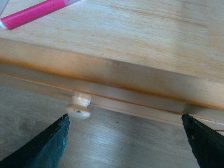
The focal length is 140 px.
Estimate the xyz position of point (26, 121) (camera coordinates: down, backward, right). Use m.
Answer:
(0.120, -0.461, -0.285)

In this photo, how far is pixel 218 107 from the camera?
3.51 inches

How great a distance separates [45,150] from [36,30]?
0.178m

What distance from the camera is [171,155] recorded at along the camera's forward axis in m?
0.415

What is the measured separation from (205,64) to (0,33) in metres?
0.275

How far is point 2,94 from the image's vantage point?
489mm

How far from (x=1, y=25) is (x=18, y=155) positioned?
19.5 cm

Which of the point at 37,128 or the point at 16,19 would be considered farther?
the point at 37,128

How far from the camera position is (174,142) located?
0.426 m

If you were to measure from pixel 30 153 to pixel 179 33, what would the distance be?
0.204 m

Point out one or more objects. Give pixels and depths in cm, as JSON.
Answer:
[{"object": "marker", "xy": [35, 12], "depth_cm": 18.9}]

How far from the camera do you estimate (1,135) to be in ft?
1.480

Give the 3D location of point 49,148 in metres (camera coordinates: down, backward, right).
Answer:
(0.033, -0.074, -0.033)

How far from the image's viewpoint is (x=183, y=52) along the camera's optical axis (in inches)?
7.00

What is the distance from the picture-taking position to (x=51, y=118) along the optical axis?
1.515ft

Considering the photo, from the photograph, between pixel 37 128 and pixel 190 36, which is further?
pixel 37 128

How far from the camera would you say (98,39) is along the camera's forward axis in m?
0.184

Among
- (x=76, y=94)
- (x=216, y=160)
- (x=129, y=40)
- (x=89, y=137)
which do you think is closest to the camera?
(x=216, y=160)
